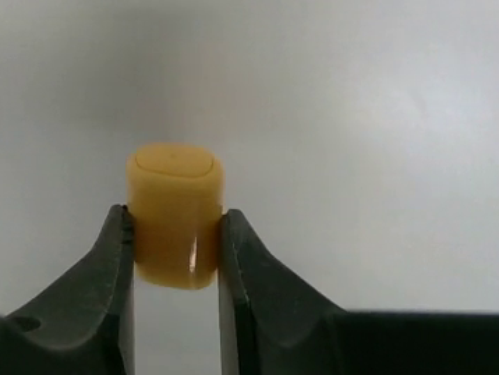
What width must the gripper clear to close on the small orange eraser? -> about 2.2 cm
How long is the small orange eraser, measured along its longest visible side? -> about 3.6 cm
